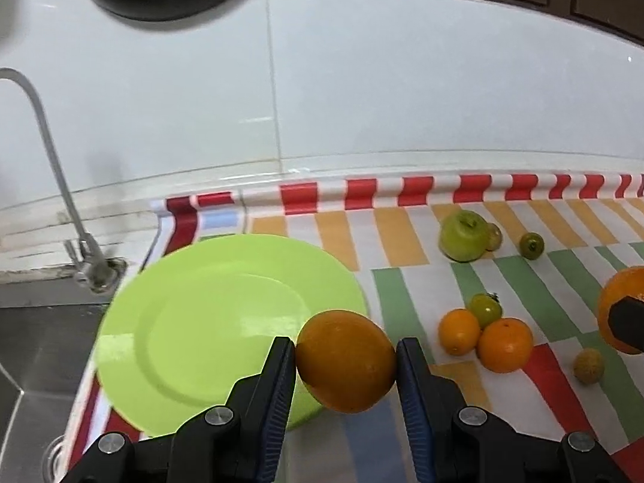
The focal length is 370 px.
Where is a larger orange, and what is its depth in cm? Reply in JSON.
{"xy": [344, 353], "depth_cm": 11.3}
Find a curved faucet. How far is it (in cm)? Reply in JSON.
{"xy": [94, 269], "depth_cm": 33.4}
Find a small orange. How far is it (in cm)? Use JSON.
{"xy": [504, 348], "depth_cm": 23.3}
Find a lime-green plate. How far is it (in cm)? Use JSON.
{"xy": [194, 323], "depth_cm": 28.3}
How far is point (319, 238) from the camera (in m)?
0.383
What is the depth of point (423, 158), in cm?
42.5
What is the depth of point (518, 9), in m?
0.319
